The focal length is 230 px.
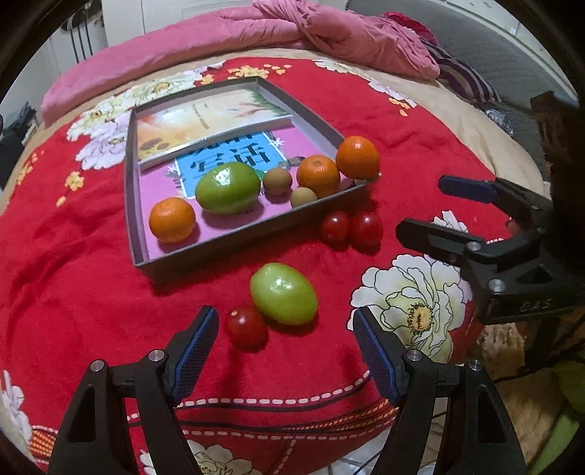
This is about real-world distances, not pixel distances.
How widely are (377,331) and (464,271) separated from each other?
0.051 m

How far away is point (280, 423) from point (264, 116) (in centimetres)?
32.8

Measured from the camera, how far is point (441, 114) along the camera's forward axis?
39.8 centimetres

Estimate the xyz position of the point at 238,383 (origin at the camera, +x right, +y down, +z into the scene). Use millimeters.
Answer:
(-35, 93, 135)

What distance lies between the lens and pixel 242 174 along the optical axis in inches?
6.69

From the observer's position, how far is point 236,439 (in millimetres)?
114

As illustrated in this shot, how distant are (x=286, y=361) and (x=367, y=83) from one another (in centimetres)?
53.0

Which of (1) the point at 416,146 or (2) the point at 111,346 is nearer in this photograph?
(2) the point at 111,346

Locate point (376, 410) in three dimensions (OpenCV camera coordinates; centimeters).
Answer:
(7.1, 12.9, 13.8)

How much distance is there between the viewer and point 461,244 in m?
0.089

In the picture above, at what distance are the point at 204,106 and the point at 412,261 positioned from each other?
0.347 metres

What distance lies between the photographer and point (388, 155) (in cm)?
26.9

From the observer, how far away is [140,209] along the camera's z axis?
0.606ft

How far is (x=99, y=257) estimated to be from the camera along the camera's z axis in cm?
16.4

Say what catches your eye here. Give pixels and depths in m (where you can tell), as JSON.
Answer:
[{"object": "pink quilt", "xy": [329, 33]}, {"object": "grey tray", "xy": [234, 234], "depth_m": 0.153}, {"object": "green fruit", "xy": [283, 294], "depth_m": 0.145}]

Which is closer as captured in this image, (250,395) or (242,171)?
(250,395)

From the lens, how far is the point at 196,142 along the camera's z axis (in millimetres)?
225

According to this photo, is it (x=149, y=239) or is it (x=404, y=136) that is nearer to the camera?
(x=149, y=239)
